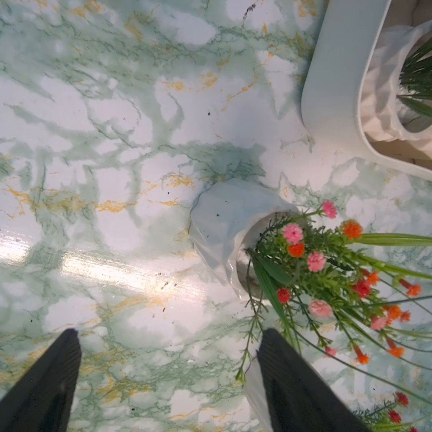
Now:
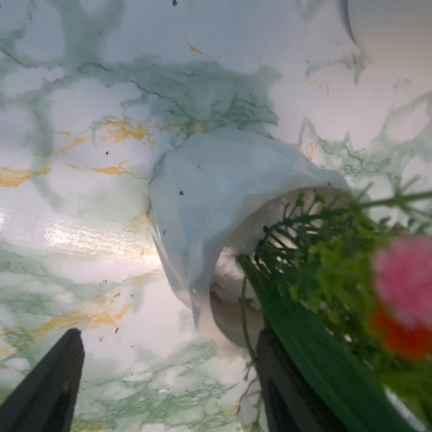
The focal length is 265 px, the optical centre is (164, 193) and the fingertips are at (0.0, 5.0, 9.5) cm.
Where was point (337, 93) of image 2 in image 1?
[300, 158]
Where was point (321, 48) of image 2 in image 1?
[289, 133]
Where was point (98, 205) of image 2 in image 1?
[160, 224]
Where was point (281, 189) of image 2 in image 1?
[268, 213]
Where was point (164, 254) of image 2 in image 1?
[206, 250]
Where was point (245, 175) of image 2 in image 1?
[250, 205]
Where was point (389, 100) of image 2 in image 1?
[332, 161]
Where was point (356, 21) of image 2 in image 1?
[306, 120]
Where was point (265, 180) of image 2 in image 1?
[261, 208]
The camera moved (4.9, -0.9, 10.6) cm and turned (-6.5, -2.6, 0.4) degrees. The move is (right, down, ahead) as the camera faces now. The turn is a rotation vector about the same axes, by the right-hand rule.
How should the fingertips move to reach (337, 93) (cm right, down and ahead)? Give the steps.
Match in image 1: (300, 158)
Lens distortion: small, but non-square pixels can throw off triangulation
Estimated depth ≈ 17.9 cm
Right of the camera ≈ 11.6 cm
Down from the camera ≈ -6.3 cm
Offset = (right, down, depth) - fingertips = (11.6, -6.3, 17.9) - (0.0, 5.0, 9.5) = (11.6, -11.3, 8.4) cm
Between the fingers? no
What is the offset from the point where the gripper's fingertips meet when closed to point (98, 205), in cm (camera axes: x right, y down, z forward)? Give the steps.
Match in image 1: (160, 224)
Lens distortion: small
Corrected for the turn = (160, 224) rotated by (6.5, 2.6, -0.4) degrees = (172, 194)
Parallax in x = 172 - 98 = 74 px
Pixels from centre = 172 - 164 = 8 px
Depth = (focal length * move right - pixels from centre * move ahead) / parallax = (265 * 4.9 - 8 * 10.6) / 74 = (1298.5 - 84.8) / 74 = 1213.7 / 74 = 16.4 cm
Right of the camera = (x - centre x) * depth / focal length = (98 - 164) * 16.4 / 265 = -4.1 cm
Down from the camera = (y - centre y) * depth / focal length = (205 - 193) * 16.4 / 265 = 0.7 cm
Offset = (right, down, depth) - fingertips = (-4.1, 0.7, 16.4) - (0.0, 5.0, 9.5) = (-4.1, -4.3, 6.9) cm
Between the fingers? no
